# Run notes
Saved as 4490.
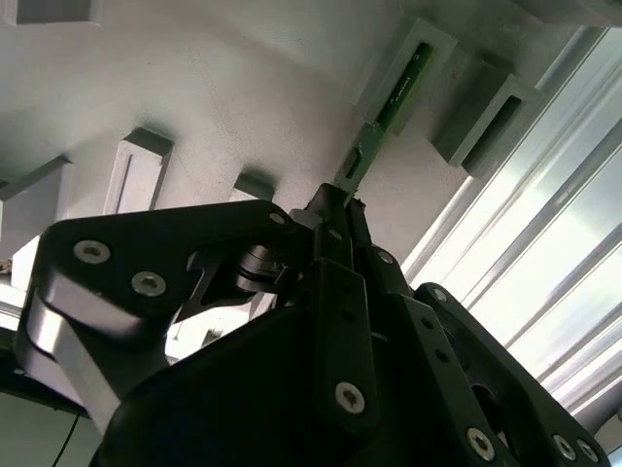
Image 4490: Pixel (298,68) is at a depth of 145 mm.
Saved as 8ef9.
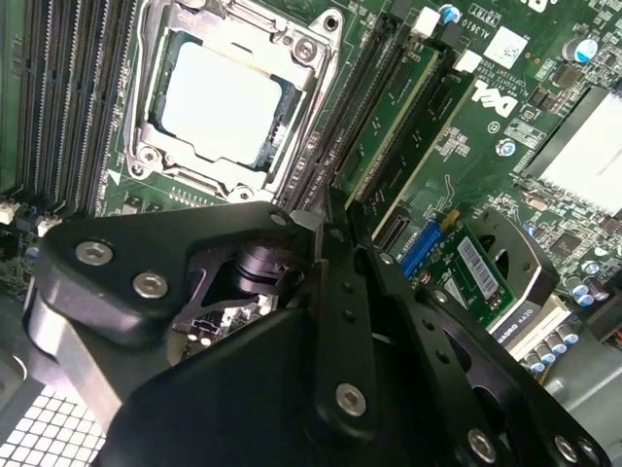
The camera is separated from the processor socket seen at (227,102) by 158 mm.
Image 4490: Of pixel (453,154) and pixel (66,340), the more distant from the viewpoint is pixel (453,154).
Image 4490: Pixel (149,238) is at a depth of 82 mm.
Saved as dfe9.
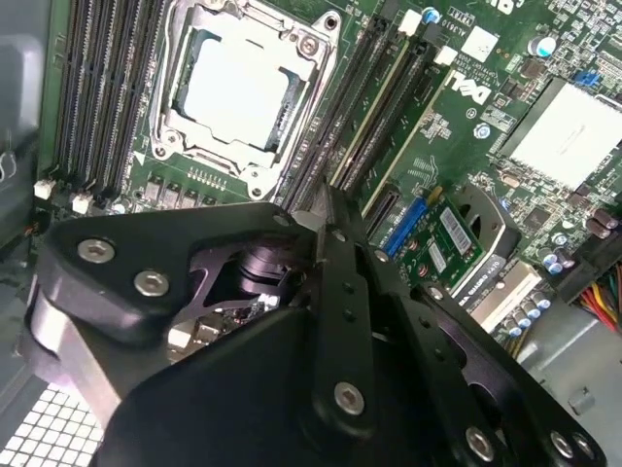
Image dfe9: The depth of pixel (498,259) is 156 mm.
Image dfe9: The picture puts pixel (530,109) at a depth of 191 mm.
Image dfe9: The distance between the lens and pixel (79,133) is 200 mm.
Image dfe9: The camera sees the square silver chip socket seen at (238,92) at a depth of 184 mm.
